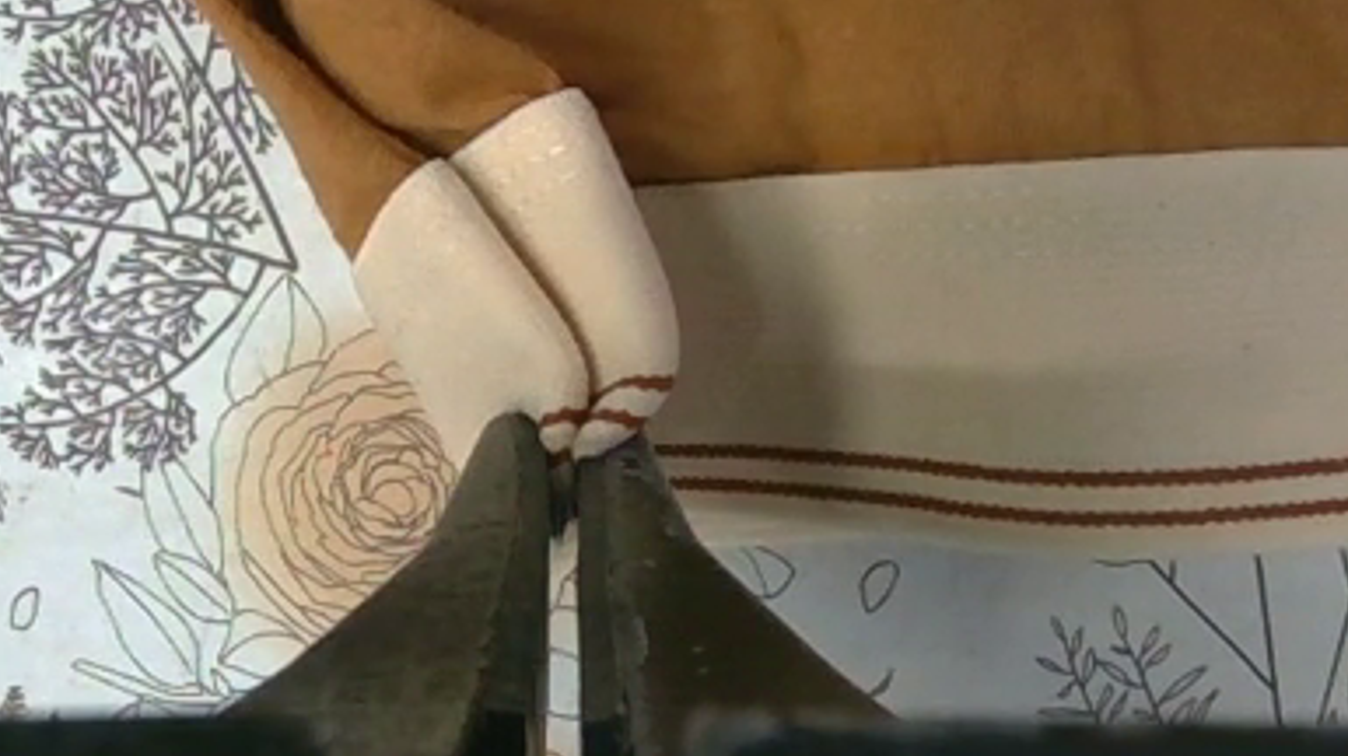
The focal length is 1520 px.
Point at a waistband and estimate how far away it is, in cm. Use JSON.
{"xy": [1174, 344], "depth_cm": 15.9}
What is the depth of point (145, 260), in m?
0.171
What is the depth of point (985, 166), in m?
0.159
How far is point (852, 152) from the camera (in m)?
0.161
